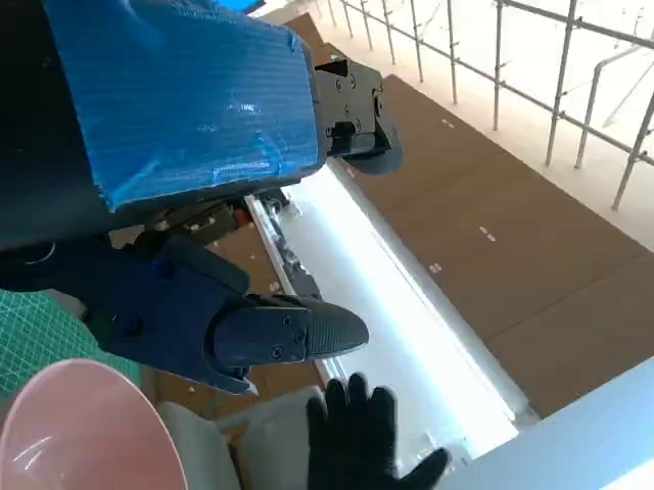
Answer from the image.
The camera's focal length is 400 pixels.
How far is the spot at pixel (231, 467) from where the picture was taken (meters)? Format: JSON
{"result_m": 1.38}
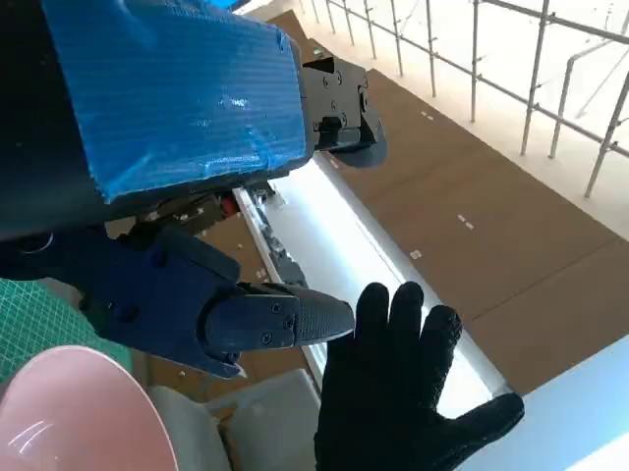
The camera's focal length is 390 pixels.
How far is the spot at pixel (379, 352) from where the picture was taken (meters)? Format: JSON
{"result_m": 0.27}
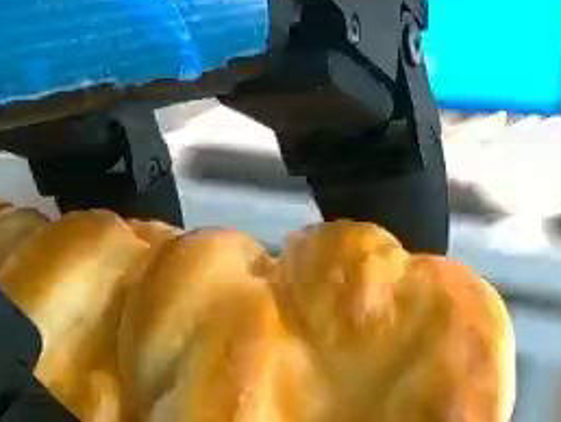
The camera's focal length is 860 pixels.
How far is the spot at pixel (362, 320) from where the picture was taken (meters)? Format: JSON
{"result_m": 0.12}
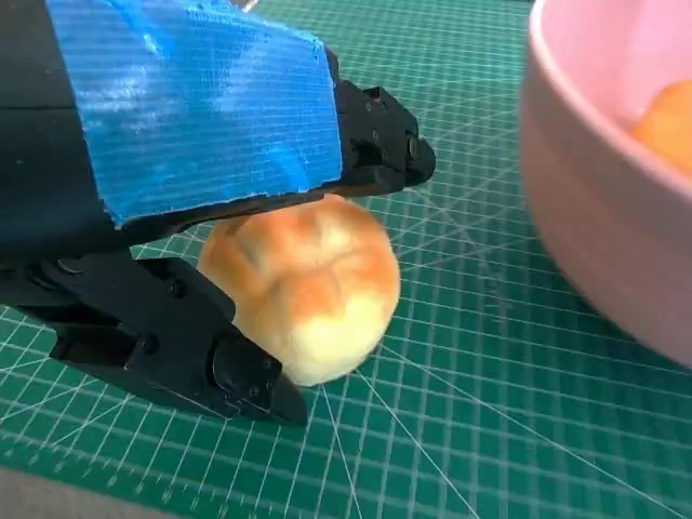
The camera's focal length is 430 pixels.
How far is the spot at pixel (544, 152) from where the picture was taken (meters)? Format: JSON
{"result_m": 0.12}
